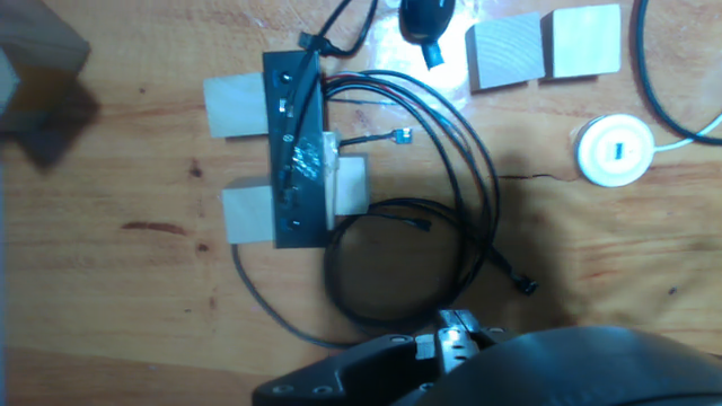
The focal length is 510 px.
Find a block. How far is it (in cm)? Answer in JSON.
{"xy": [504, 54], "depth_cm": 38.9}
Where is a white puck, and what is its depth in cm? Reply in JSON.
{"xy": [615, 151], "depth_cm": 42.4}
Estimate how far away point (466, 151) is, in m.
0.45
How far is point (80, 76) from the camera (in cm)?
46.5
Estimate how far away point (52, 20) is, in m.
0.43
